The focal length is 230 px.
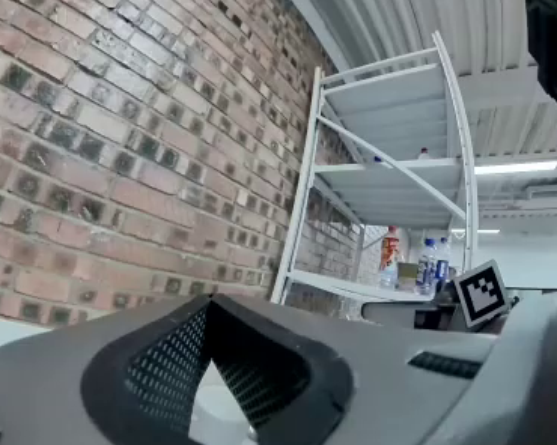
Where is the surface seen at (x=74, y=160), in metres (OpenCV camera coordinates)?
(-0.397, -0.110, 0.318)

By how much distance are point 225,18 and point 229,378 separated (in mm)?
930

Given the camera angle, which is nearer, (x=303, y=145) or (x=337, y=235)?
(x=303, y=145)

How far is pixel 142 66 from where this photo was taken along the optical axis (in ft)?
1.296

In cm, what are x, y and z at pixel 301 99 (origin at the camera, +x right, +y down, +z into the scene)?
(13.6, -57.7, 101.0)

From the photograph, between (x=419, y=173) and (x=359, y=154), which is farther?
(x=359, y=154)

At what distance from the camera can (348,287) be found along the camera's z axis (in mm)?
775

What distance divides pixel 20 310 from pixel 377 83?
141.2cm

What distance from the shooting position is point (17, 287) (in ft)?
0.838

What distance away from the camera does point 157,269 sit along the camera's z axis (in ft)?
1.683

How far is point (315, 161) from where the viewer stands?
3.727ft

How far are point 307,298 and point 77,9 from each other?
4.729 feet

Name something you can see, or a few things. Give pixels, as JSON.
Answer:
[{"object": "cup", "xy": [222, 435]}]

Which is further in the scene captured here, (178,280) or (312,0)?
(312,0)

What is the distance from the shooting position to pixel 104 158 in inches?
14.53

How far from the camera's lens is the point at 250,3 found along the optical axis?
0.681 m

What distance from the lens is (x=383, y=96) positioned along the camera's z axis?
99.6cm

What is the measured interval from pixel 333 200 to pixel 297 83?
627 millimetres
